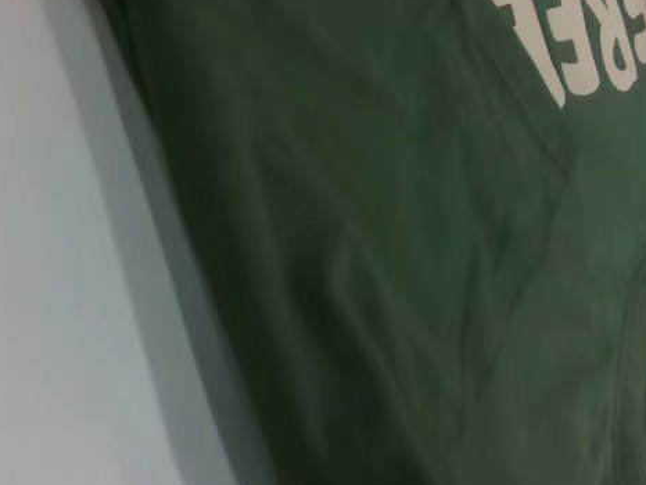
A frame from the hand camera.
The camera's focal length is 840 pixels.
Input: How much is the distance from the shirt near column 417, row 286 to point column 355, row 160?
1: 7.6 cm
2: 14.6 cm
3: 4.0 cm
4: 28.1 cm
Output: 3
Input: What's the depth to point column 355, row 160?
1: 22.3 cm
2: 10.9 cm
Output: 1
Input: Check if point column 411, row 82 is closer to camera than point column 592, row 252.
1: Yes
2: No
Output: 1
